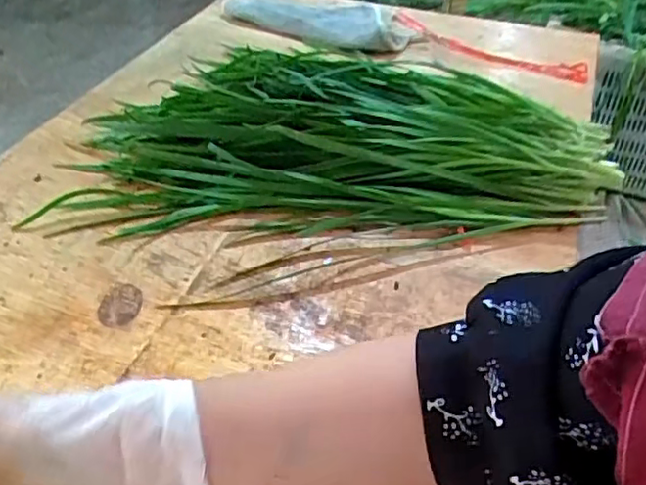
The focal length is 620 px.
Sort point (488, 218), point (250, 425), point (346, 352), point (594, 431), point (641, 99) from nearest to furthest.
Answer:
point (594, 431)
point (250, 425)
point (346, 352)
point (488, 218)
point (641, 99)

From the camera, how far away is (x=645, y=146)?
1479mm

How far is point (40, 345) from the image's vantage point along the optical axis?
492mm

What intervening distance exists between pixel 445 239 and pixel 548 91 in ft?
1.369

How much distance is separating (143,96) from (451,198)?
1.532 feet

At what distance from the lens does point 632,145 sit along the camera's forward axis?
57.87 inches

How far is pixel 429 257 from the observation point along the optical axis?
573mm

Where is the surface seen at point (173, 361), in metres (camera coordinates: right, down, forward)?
(-0.116, 0.092, 0.485)

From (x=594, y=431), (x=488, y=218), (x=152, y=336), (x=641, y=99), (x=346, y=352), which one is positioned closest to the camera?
(x=594, y=431)

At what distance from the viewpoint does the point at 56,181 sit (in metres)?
0.648

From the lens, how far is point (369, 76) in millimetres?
723

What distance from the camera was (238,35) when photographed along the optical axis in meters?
0.899

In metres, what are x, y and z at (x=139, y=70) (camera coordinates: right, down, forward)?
(-0.248, -0.232, 0.841)

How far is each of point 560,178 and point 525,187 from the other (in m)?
0.038

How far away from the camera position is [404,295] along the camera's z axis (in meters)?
0.536

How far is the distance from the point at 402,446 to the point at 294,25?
2.800ft

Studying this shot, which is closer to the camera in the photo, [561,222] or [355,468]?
[355,468]

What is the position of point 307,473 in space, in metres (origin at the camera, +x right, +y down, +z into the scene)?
(-0.007, 0.113, 0.304)

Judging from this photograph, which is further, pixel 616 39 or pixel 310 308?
pixel 616 39

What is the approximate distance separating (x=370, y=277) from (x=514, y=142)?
0.205 meters

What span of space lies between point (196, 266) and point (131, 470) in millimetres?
290

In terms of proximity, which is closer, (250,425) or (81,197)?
(250,425)

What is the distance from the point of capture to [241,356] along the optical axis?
488 mm
